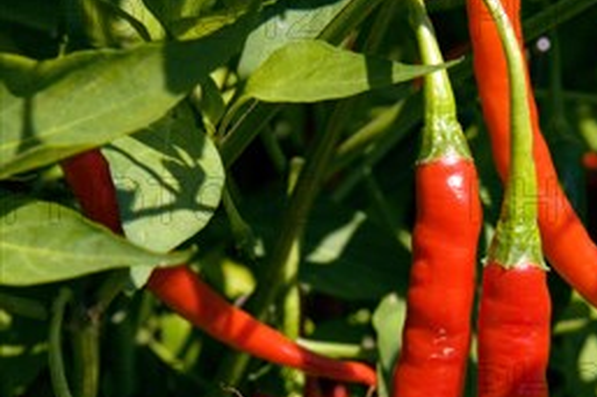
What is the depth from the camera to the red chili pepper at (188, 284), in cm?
54.1
